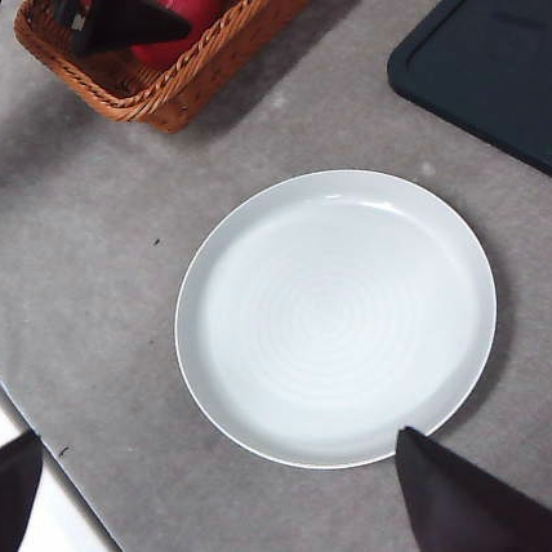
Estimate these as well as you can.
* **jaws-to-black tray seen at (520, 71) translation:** Right by 18.8 centimetres / up by 7.8 centimetres / forward by 28.9 centimetres
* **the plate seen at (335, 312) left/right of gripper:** Right
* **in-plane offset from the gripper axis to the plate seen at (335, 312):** Right by 7.0 centimetres / down by 5.7 centimetres
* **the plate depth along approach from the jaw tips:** 22.1 centimetres
